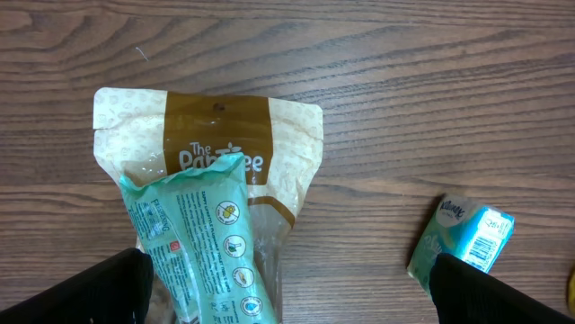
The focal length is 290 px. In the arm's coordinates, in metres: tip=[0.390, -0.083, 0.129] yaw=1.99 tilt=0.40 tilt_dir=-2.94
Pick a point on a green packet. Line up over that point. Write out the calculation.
Green packet: at (189, 212)
Going straight down, the gripper lands at: (272, 202)
Error right in the picture ≈ -0.047 m
Error up in the picture ≈ 0.002 m
Picture right, in the arm's axes = (cos(yaw), sin(yaw)) = (cos(1.99), sin(1.99)) = (-0.407, 0.913)
Picture up, in the arm's axes = (-sin(yaw), cos(yaw)) = (-0.913, -0.407)
Move = error right × picture right + error up × picture up = -0.047 × (-0.407, 0.913) + 0.002 × (-0.913, -0.407) = (0.017, -0.044) m
Goal = tip + move = (0.390, -0.083) + (0.017, -0.044) = (0.407, -0.127) m
Length of the move = √(0.017² + (-0.044)²) = 0.047 m
Lined up to begin with (within 0.02 m)? 0.047 ≥ 0.02, so no
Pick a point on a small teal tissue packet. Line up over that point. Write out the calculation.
Small teal tissue packet: at (468, 232)
Going straight down, the gripper lands at: (272, 202)
Error right in the picture ≈ 0.131 m
Error up in the picture ≈ -0.018 m
Picture right, in the arm's axes = (cos(yaw), sin(yaw)) = (cos(1.99), sin(1.99)) = (-0.407, 0.913)
Picture up, in the arm's axes = (-sin(yaw), cos(yaw)) = (-0.913, -0.407)
Move = error right × picture right + error up × picture up = 0.131 × (-0.407, 0.913) + (-0.018) × (-0.913, -0.407) = (-0.037, 0.127) m
Goal = tip + move = (0.390, -0.083) + (-0.037, 0.127) = (0.353, 0.044) m
Length of the move = √((-0.037)² + 0.127²) = 0.132 m
Lined up to begin with (within 0.02 m)? 0.132 ≥ 0.02, so no
